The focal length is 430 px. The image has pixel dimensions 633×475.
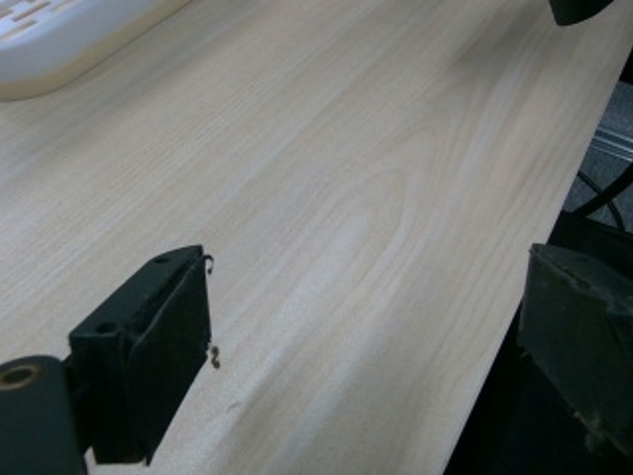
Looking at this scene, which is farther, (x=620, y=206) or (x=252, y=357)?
(x=620, y=206)

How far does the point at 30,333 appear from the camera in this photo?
0.453ft

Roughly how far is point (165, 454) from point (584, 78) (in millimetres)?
248

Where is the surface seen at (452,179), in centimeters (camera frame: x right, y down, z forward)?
(5.6, -2.4, 17.6)

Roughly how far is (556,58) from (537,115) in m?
0.053

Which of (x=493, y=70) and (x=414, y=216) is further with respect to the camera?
(x=493, y=70)

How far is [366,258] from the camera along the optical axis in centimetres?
15.5

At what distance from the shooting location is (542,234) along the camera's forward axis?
0.528ft

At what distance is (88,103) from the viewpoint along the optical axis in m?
0.201

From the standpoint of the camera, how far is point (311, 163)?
18.1 cm

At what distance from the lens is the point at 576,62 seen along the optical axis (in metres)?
0.223

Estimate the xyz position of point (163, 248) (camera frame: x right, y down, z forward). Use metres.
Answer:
(-0.055, 0.004, 0.157)

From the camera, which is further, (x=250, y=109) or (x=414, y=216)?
(x=250, y=109)

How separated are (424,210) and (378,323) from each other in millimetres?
51

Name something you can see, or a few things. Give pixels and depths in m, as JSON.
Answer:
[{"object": "tray", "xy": [32, 50], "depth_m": 0.189}]

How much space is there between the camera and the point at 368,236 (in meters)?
0.160

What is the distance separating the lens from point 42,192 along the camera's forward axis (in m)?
0.171

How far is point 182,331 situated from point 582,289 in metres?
0.072
